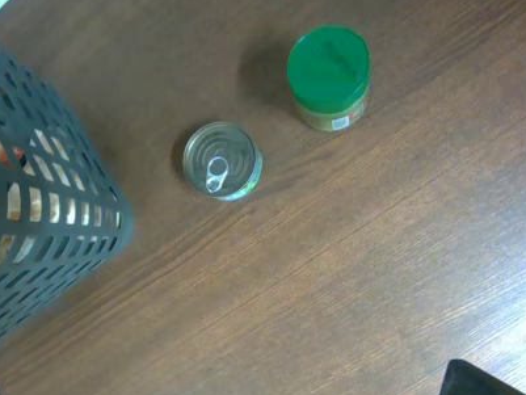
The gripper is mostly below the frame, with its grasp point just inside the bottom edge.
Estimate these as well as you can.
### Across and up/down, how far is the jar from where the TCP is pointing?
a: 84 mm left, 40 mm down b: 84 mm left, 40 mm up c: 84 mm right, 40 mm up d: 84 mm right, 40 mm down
c

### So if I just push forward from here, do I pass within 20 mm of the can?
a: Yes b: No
b

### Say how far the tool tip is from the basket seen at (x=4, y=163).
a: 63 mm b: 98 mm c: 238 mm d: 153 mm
c

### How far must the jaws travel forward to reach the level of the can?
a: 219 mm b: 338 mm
b

